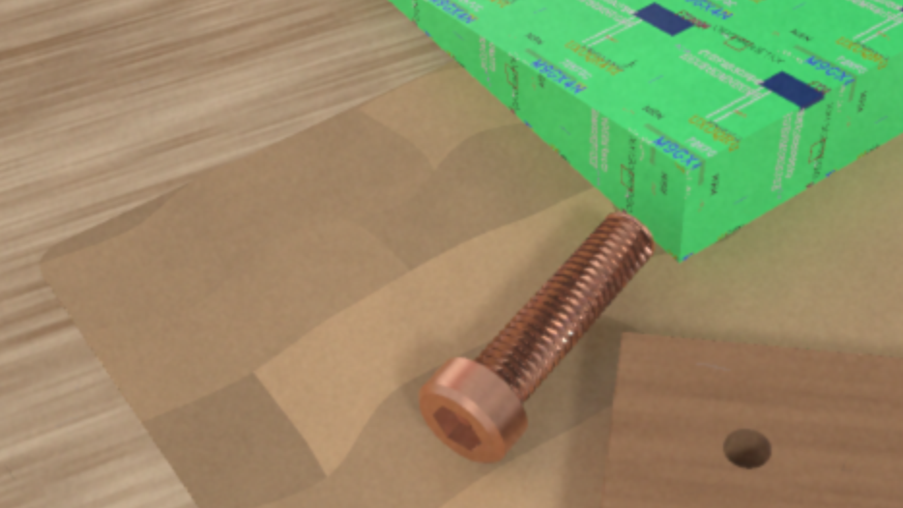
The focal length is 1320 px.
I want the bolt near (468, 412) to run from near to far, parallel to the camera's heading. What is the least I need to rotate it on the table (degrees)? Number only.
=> 42
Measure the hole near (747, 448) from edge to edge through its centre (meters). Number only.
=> 0.011
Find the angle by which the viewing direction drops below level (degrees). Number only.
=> 47
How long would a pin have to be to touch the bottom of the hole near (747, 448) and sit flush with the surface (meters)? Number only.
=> 0.013
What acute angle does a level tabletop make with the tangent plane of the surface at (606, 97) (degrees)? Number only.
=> 10
